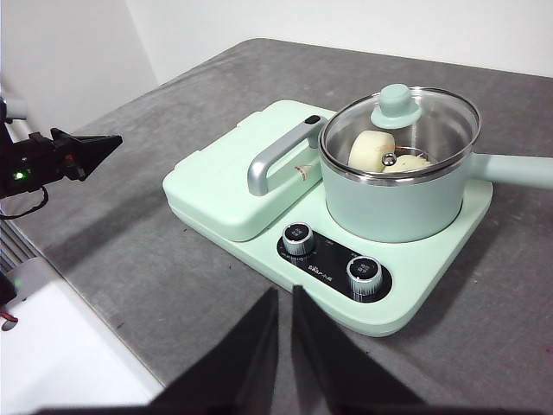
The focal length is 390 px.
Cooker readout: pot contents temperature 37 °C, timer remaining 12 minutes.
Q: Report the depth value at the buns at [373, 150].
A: 42.6 cm.
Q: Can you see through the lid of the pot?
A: Yes, the pot's lid is see-through.
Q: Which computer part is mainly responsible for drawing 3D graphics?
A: The graphics card (GPU).
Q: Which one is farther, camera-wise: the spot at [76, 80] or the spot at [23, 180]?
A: The spot at [76, 80].
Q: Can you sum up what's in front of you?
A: A mint-green electric cooker with two knobs sits on a dark grey table, holding a lidded pot with pale food inside and a closed section with a silver handle, while a black robot gripper is off to the left.
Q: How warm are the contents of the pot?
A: The contents of the pot are at 37 °C.
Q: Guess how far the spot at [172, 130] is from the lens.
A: 79.9 cm.
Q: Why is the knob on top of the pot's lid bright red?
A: It isn't red; it's mint green.
